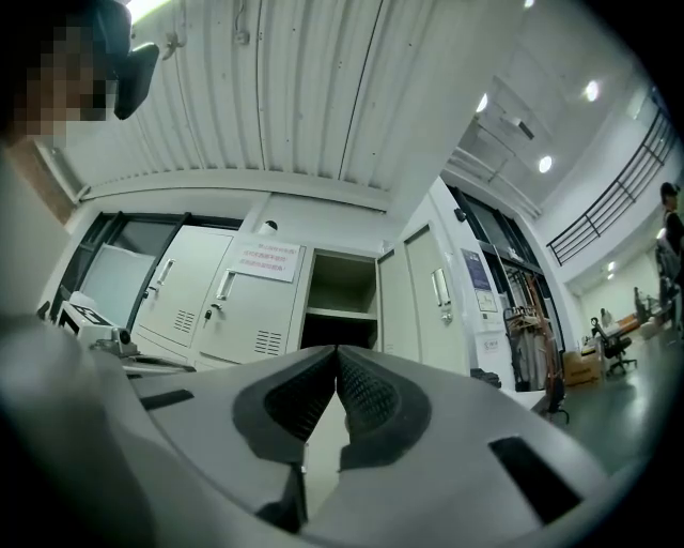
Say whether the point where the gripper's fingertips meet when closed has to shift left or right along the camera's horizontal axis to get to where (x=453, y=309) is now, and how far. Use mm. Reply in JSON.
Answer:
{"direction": "right", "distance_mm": 255}

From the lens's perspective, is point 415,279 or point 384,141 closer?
point 415,279

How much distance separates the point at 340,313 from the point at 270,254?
0.317 m

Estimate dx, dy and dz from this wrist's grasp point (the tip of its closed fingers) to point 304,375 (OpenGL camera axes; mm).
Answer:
(-11, 2, 37)

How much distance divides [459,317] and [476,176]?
430.8cm

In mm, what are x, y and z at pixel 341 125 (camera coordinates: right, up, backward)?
(11, 1106, -1000)

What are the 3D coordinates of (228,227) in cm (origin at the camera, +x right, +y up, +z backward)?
(-120.7, 45.7, -151.4)

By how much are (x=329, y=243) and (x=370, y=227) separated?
1.347 feet

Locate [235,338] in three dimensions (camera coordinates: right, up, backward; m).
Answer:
(-0.293, -0.194, -0.387)

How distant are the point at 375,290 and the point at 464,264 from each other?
1.236 meters

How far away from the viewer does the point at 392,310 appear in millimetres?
474

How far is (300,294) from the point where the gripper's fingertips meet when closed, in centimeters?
40.8

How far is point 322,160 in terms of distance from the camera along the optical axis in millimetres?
1263

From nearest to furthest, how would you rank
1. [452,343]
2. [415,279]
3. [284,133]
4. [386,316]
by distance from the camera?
1. [452,343]
2. [415,279]
3. [386,316]
4. [284,133]

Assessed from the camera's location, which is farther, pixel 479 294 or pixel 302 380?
pixel 479 294

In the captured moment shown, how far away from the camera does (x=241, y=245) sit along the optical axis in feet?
1.729

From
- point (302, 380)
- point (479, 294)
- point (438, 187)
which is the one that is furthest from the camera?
point (438, 187)

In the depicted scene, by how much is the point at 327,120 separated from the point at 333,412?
1.638 meters

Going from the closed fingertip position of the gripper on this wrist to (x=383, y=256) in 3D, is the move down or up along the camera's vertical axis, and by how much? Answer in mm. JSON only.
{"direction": "up", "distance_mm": 103}

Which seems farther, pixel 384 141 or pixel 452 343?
pixel 384 141

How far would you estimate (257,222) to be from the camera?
1188 millimetres

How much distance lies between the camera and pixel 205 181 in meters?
1.216

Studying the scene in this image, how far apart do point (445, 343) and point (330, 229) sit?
1135mm

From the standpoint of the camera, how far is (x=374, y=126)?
3.227 feet

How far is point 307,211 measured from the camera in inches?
52.76

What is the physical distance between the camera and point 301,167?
133.6cm

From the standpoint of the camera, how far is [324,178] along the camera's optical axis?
1399 mm
